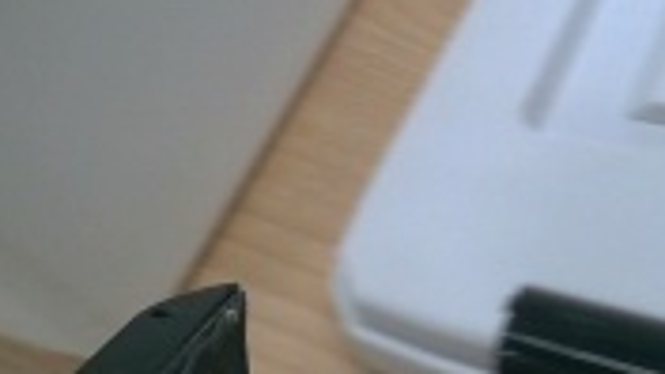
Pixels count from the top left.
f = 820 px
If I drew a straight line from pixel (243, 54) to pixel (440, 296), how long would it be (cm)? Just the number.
10.8
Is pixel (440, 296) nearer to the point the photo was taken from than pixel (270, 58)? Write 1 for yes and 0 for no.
1
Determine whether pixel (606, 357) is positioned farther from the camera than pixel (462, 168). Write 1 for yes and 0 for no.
0
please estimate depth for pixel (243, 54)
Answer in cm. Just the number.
26.2
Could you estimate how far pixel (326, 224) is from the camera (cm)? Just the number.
25.5
